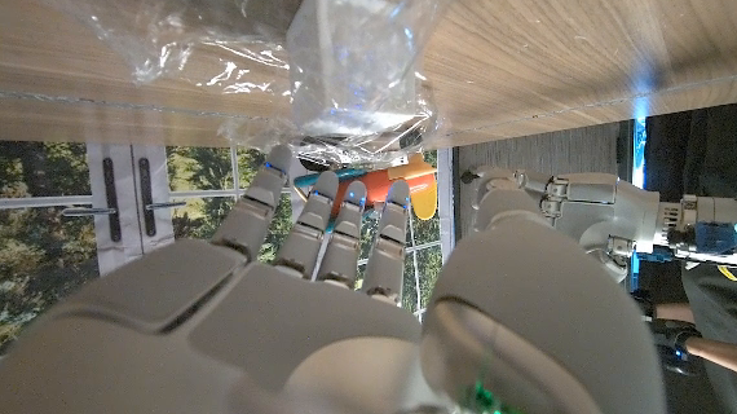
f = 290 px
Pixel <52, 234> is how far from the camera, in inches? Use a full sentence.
The distance between the lens and pixel <52, 234> is 18 inches.
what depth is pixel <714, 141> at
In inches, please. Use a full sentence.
From the lens, pixel <714, 141> is about 32 inches away.
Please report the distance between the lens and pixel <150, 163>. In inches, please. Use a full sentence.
Pixel <150, 163> is at a depth of 20 inches.
